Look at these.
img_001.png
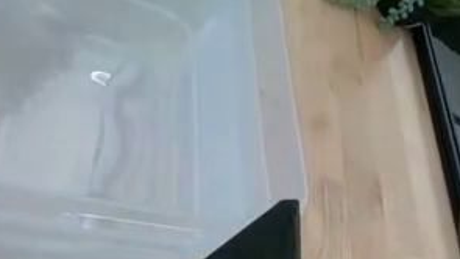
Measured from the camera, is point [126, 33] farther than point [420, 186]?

nope

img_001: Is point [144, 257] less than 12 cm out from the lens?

nope

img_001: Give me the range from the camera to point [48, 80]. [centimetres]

The depth is 32.9 cm.

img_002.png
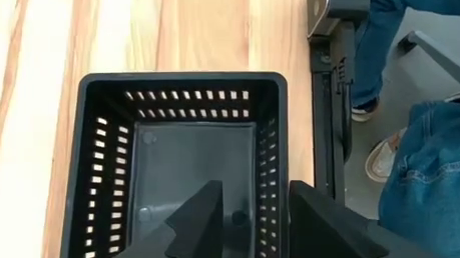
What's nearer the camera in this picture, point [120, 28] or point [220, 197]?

That would be point [220, 197].

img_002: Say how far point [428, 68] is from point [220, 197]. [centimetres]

Approximately 119.6 cm.

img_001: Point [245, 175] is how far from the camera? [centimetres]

Maybe 35.4 cm.

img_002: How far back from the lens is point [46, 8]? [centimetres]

26.2 cm or so.

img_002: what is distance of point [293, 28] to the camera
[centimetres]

24.8 cm from the camera.

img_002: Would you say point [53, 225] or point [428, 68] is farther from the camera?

Point [428, 68], I'd say.

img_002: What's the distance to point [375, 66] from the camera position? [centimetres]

I'd estimate 79.2 cm.

